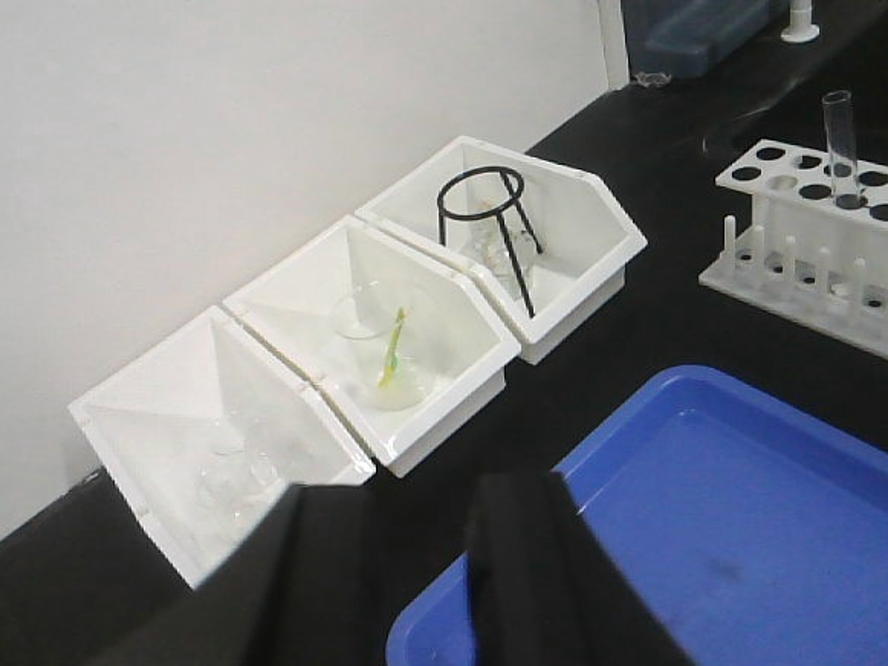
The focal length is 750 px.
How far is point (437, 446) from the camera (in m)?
0.652
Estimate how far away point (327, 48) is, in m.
0.743
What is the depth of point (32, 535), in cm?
71.6
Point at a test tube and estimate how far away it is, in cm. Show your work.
Location: (838, 103)
Endpoints: (835, 90), (848, 207)
Apparent size = √((848 − 835)² + (207 − 90)²) = 118 px
Physical size ≈ 9.3 cm
Depth = focal length × physical size / apparent size = 750 × 9.3 / 118 = 59.1 cm
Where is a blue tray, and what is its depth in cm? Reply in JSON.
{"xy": [769, 535], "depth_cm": 51.6}
